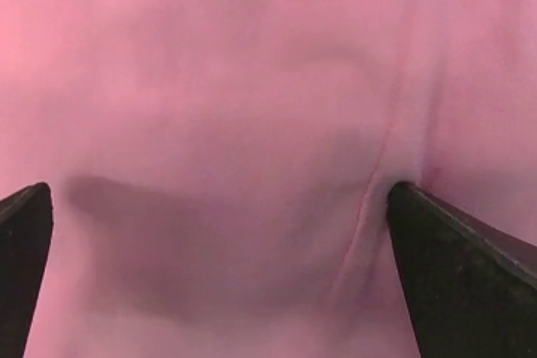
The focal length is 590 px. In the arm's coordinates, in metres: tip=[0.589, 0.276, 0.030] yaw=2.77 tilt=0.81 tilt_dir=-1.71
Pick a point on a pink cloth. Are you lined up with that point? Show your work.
Pink cloth: at (120, 0)
Going straight down, the gripper lands at: (223, 196)
Offset right in the image ≈ -0.029 m
Offset up in the image ≈ 0.051 m
Image right, in the arm's axes = (cos(yaw), sin(yaw)) = (cos(2.77), sin(2.77)) = (-0.932, 0.363)
Image up, in the arm's axes = (-sin(yaw), cos(yaw)) = (-0.363, -0.932)
Move = offset right · image right + offset up · image up = -0.029 · (-0.932, 0.363) + 0.051 · (-0.363, -0.932) = (0.009, -0.058) m
New position = tip + move = (0.589, 0.276) + (0.009, -0.058) = (0.598, 0.218) m
Distance to move = √(0.009² + (-0.058)²) = 0.059 m
Lined up (within 0.02 m)? 0.059 ≥ 0.02, so no
